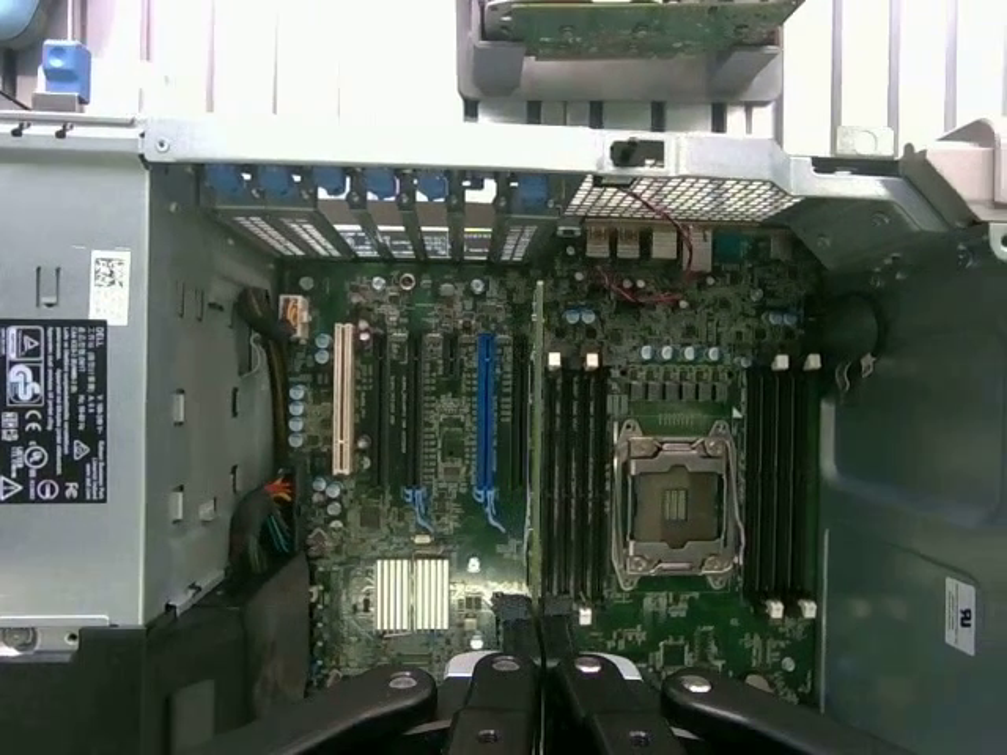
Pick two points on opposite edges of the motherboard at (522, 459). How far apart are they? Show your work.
Real size ≈ 31.3 cm
Endpoints: (291, 457), (812, 463)
Apparent size = √((812 - 291)² + (463 - 457)²) = 521 px
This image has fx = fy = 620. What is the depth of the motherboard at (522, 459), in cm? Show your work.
Depth = focal length · real size / apparent size = 620 · 31.3 / 521 = 37.2 cm
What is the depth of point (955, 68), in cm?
40.9
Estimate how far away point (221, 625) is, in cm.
24.0
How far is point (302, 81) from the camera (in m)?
0.38
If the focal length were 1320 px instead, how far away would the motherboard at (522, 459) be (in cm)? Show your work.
Depth = focal length · real size / apparent size = 1320 · 31.3 / 521 = 79.3 cm
